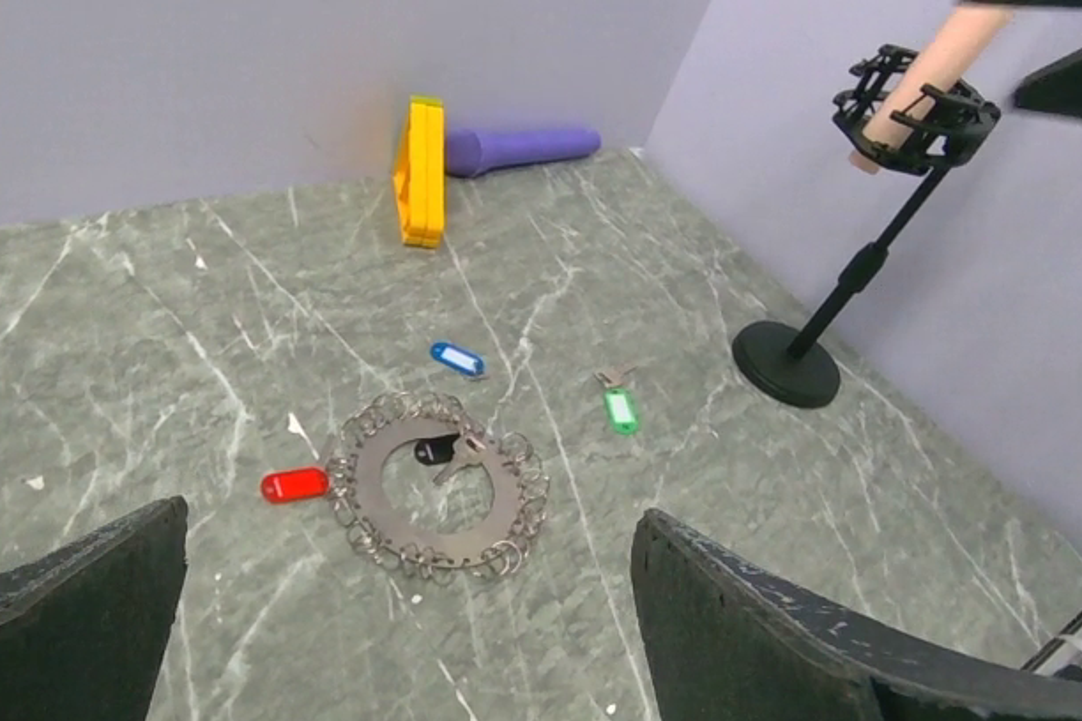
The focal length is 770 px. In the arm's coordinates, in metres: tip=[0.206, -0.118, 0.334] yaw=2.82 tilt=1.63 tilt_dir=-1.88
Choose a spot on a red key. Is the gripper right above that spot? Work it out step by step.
Red key: at (297, 485)
Where the gripper would land: below the image
Error right in the image ≈ -0.022 m
Error up in the image ≈ 0.244 m
Image right, in the arm's axes = (cos(yaw), sin(yaw)) = (cos(2.82), sin(2.82)) = (-0.949, 0.316)
Image up, in the arm's axes = (-sin(yaw), cos(yaw)) = (-0.316, -0.949)
Move = error right × image right + error up × image up = -0.022 × (-0.949, 0.316) + 0.244 × (-0.316, -0.949) = (-0.056, -0.239) m
New position = tip + move = (0.206, -0.118) + (-0.056, -0.239) = (0.150, -0.357) m
Distance to move = √((-0.056)² + (-0.239)²) = 0.245 m
Lined up (within 0.02 m)? 0.245 ≥ 0.02, so no
